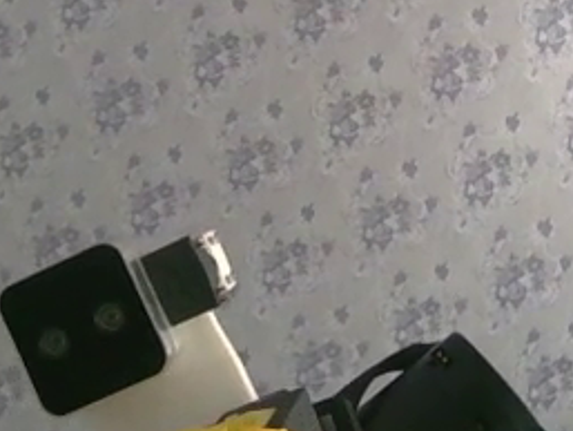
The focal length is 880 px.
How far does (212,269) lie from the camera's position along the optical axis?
0.258 meters

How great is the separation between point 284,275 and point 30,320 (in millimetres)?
471

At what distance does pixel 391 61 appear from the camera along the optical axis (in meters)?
0.686

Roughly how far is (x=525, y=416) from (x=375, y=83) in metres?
0.430

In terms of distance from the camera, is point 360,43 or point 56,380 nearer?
point 56,380

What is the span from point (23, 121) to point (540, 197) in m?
0.416

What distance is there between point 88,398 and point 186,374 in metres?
0.029

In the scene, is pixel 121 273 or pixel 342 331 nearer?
pixel 121 273

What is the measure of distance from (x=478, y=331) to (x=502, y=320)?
2.1 cm

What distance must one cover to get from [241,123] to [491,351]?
0.888 feet

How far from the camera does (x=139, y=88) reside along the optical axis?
0.687 metres

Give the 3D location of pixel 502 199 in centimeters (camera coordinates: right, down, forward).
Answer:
(16.9, -1.3, 70.5)

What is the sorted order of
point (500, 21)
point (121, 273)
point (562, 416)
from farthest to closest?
point (562, 416)
point (500, 21)
point (121, 273)

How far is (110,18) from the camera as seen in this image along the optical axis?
0.678 meters

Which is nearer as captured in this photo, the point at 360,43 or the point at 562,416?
the point at 360,43

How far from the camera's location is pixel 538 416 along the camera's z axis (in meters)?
0.733

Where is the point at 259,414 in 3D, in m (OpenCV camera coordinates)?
(-0.007, 0.048, 0.216)

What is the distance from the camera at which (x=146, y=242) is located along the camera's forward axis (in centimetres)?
70.6

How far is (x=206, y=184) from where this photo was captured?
70.0cm

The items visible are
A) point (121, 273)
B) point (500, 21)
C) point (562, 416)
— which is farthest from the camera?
point (562, 416)

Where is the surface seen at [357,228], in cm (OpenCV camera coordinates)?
(5.5, 1.0, 70.7)

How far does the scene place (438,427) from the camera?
294mm

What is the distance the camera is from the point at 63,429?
0.730 m
